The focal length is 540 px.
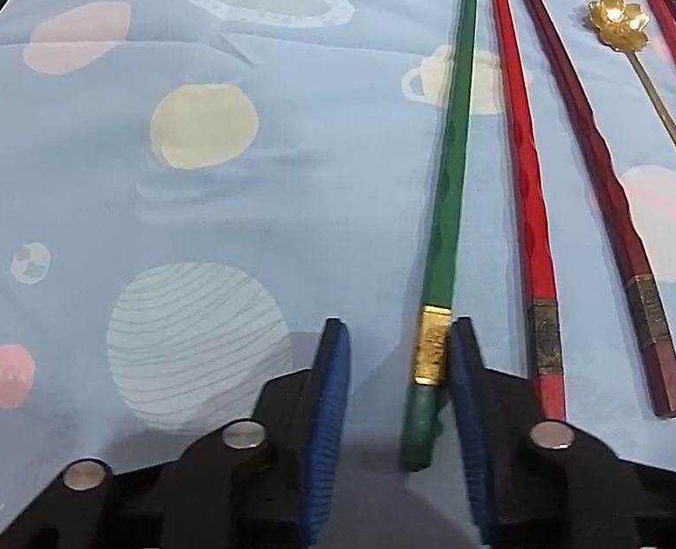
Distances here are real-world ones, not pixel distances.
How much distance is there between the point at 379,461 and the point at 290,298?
47 millimetres

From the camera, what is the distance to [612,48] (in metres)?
0.17

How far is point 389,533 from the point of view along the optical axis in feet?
0.37

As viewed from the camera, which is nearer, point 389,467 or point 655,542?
point 655,542

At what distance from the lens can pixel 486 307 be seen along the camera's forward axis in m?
0.14

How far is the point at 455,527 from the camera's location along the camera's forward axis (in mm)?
114

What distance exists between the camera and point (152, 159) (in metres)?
0.16

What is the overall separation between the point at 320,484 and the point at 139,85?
0.15 m

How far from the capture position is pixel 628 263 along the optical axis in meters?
0.14

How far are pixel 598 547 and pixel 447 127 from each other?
0.13m

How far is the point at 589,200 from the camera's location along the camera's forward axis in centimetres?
14.7

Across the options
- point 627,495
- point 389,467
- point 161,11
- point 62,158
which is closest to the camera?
point 627,495

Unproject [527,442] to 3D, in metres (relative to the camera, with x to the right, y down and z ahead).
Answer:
(0.028, 0.027, 0.077)

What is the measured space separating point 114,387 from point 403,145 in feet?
0.35

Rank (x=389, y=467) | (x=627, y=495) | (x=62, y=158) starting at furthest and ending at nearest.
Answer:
(x=62, y=158) → (x=389, y=467) → (x=627, y=495)

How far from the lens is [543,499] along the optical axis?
0.229 ft

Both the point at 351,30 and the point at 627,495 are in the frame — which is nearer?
the point at 627,495

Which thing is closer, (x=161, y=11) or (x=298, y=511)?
(x=298, y=511)

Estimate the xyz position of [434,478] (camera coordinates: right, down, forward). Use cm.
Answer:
(2.1, 4.9, 11.9)

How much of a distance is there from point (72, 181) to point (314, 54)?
0.304 ft

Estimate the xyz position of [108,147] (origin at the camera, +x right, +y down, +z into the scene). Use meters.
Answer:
(-0.076, -0.039, 0.160)

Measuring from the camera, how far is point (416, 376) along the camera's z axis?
0.422 ft
